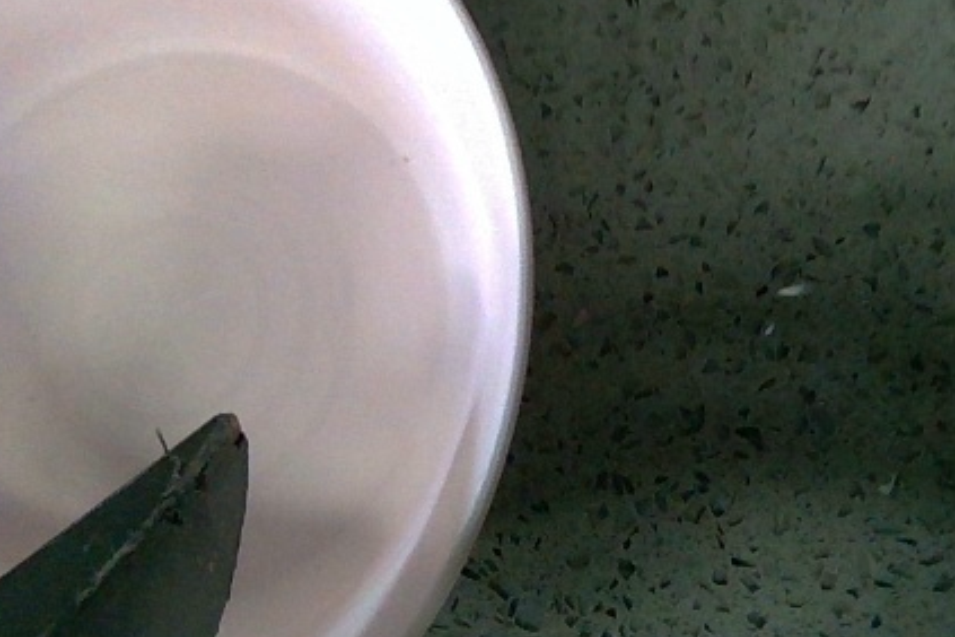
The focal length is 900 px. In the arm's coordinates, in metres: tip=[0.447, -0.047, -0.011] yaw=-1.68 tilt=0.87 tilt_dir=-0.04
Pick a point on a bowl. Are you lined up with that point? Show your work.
Bowl: at (170, 154)
Going straight down, the gripper lands at: (614, 465)
Offset right in the picture ≈ -0.066 m
Offset up in the picture ≈ 0.043 m
Picture right, in the arm's axes = (cos(yaw), sin(yaw)) = (cos(-1.68), sin(-1.68)) = (-0.109, -0.994)
Picture up, in the arm's axes = (-sin(yaw), cos(yaw)) = (0.994, -0.109)
Move = offset right × picture right + offset up × picture up = -0.066 × (-0.109, -0.994) + 0.043 × (0.994, -0.109) = (0.050, 0.061) m
Target = tip + move = (0.447, -0.047) + (0.050, 0.061) = (0.497, 0.014) m
Length of the move = √(0.050² + 0.061²) = 0.079 m
Lined up (within 0.02 m)? 0.079 ≥ 0.02, so no
